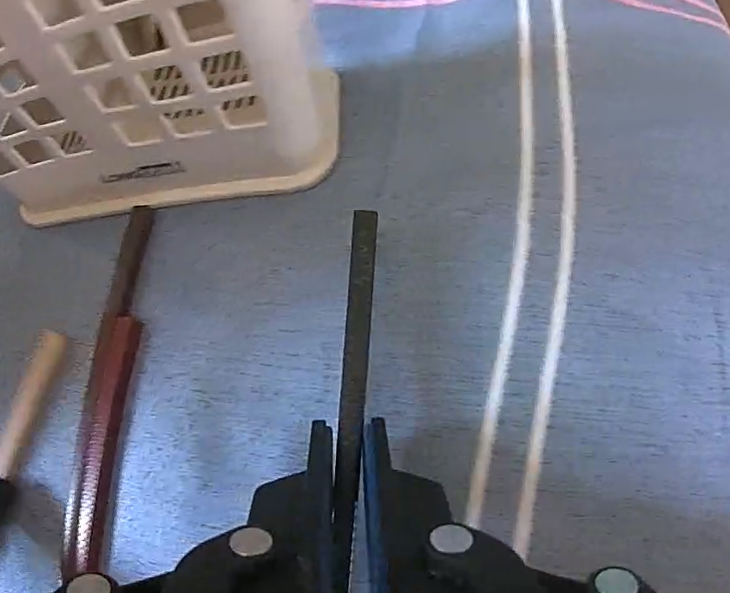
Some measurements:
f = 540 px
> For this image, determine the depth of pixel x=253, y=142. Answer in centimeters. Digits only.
16
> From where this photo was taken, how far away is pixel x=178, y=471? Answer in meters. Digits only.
0.14
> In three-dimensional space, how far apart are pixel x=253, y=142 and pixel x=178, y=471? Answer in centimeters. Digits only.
10
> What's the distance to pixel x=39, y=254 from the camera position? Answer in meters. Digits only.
0.18
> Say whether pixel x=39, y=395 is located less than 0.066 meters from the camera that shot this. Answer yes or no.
no
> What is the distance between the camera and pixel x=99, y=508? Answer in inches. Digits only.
5
